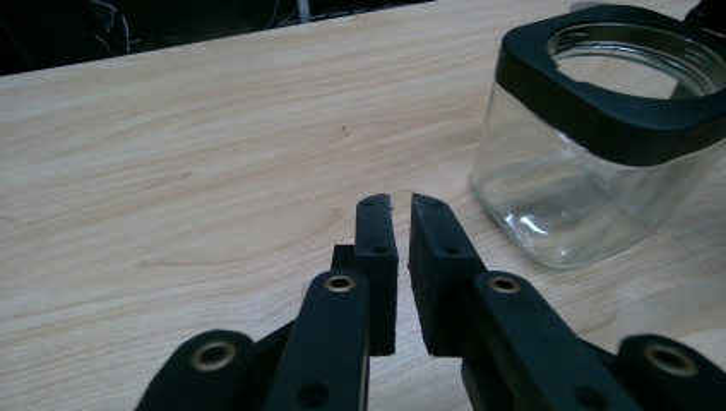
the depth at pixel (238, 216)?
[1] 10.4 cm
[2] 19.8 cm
[2] 19.8 cm

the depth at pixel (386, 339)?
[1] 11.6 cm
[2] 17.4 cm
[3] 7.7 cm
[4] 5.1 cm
[3] 7.7 cm

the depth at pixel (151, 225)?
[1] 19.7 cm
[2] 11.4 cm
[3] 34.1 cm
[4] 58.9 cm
[1] 19.7 cm

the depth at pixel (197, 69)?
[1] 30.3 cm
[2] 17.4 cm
[1] 30.3 cm

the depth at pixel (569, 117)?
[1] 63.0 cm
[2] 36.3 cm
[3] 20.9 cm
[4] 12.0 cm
[4] 12.0 cm

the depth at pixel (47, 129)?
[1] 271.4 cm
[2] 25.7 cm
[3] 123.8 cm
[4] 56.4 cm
[2] 25.7 cm

